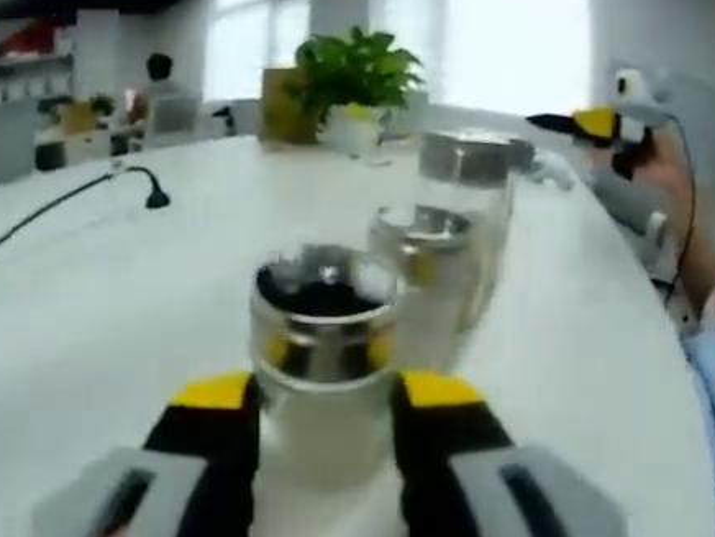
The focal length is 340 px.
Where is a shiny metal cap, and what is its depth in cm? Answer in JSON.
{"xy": [323, 299], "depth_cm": 9.0}
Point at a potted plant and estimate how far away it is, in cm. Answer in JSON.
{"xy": [356, 78], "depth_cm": 87.6}
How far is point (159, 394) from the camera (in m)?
0.142
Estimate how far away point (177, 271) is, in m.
0.265
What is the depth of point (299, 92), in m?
0.895
